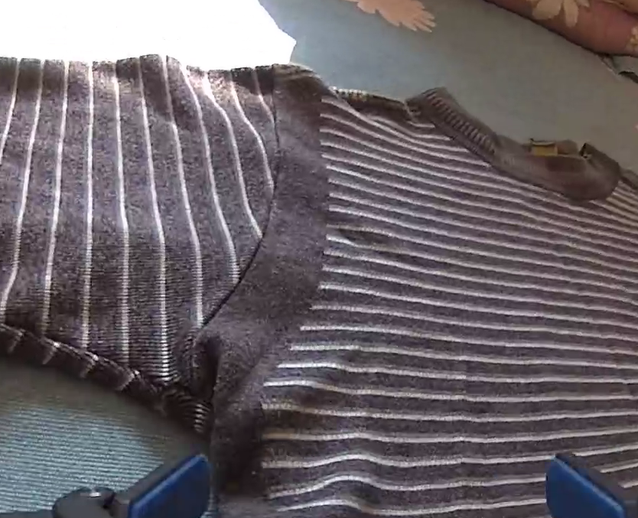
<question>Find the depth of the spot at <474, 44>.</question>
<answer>Approximately 59.3 centimetres</answer>
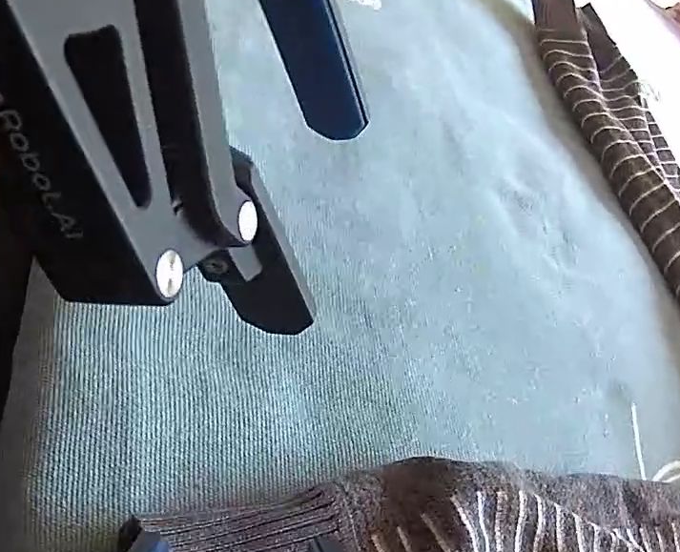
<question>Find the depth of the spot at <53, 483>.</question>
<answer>Approximately 18.2 centimetres</answer>
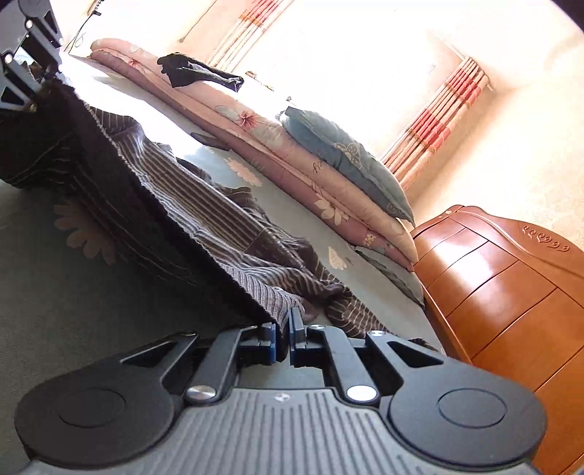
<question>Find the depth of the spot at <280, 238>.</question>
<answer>Approximately 56.1 centimetres</answer>
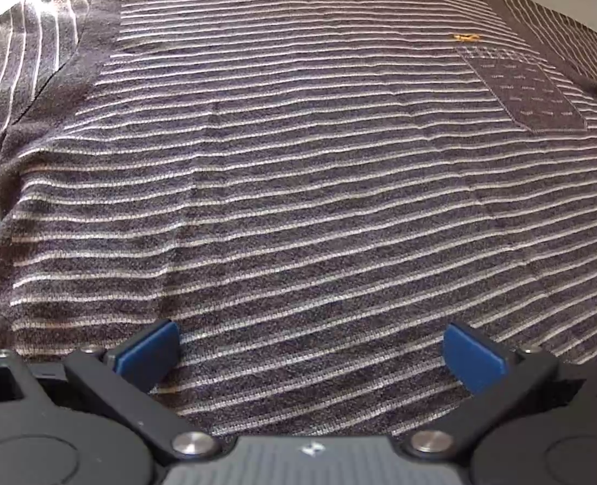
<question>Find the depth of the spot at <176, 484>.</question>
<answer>Approximately 5.0 centimetres</answer>
